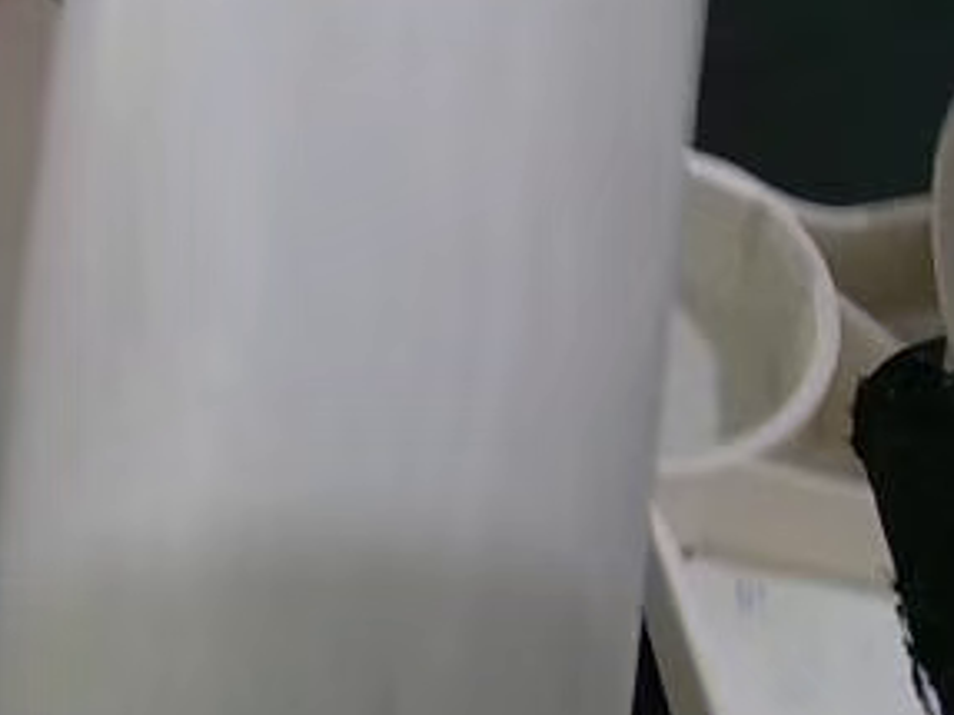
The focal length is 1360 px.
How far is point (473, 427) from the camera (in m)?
0.078
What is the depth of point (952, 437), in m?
0.089
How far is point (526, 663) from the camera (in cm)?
8.0
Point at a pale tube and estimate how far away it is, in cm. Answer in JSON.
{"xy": [320, 487], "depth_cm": 7.6}
